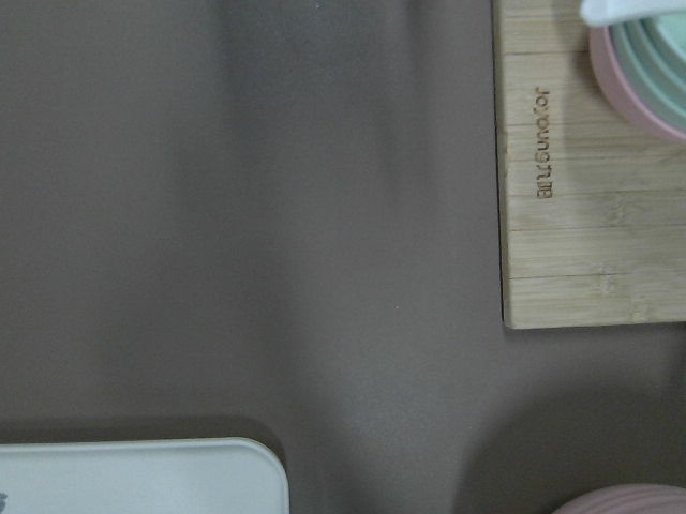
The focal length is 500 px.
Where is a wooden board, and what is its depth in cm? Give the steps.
Location: (594, 230)
Edges: (589, 56), (596, 325)
Apparent size = sqrt((596 - 589)^2 + (325 - 56)^2) = 269 px
Real size: about 17.1 cm
Distance from the camera = focal length * real size / apparent size = 500 * 17.1 / 269 = 31.8 cm
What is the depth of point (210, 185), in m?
0.322
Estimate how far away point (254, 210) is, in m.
0.323
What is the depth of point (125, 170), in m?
0.321
